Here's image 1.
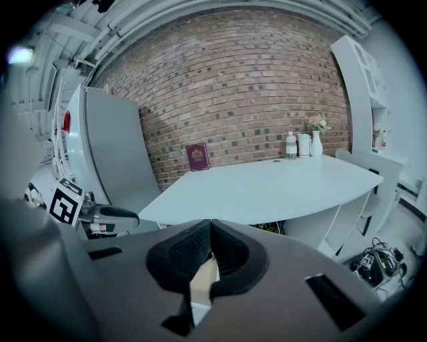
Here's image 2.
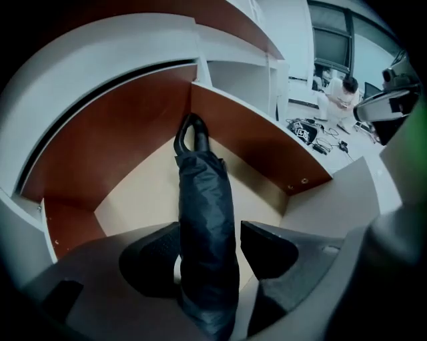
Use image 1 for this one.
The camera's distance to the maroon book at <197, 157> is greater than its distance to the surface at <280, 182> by 0.40 m.
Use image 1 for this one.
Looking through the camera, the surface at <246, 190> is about 0.41 m away.
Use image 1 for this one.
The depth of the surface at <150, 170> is 0.87 m.
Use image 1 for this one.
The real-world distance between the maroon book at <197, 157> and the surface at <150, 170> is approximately 0.48 m.
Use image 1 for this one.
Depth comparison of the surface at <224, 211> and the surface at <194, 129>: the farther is the surface at <194, 129>.
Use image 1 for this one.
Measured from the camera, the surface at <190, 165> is 0.84 m away.
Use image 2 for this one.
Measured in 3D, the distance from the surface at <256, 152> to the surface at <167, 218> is 0.18 m.
